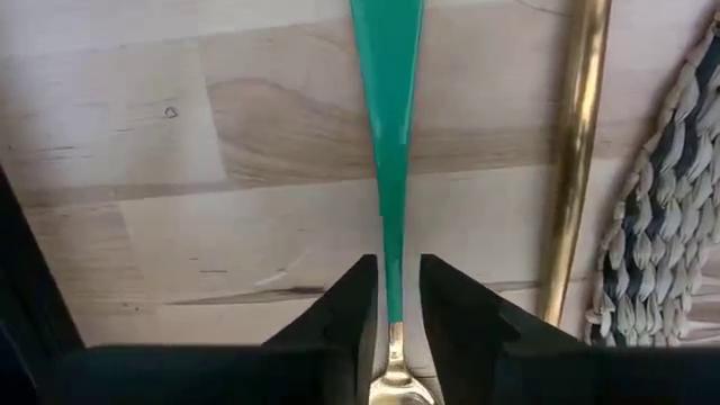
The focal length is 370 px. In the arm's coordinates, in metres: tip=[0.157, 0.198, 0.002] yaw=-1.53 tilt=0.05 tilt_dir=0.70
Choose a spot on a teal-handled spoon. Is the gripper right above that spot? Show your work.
Teal-handled spoon: pixel (386, 18)
Where the gripper would land: (396, 257)
Gap right in the picture ~ -0.004 m
Gap up in the picture ~ 0.068 m
Picture right, in the arm's axes = (cos(yaw), sin(yaw)) = (cos(-1.53), sin(-1.53)) = (0.041, -0.999)
Picture up, in the arm's axes = (-sin(yaw), cos(yaw)) = (0.999, 0.041)
Move = gap right * picture right + gap up * picture up = -0.004 * (0.041, -0.999) + 0.068 * (0.999, 0.041) = (0.068, 0.007) m
Goal = tip + move = (0.157, 0.198) + (0.068, 0.007) = (0.225, 0.205) m
Length of the move = sqrt(0.068**2 + 0.007**2) = 0.068 m
Lined up (within 0.02 m)? 0.068 >= 0.02, so no
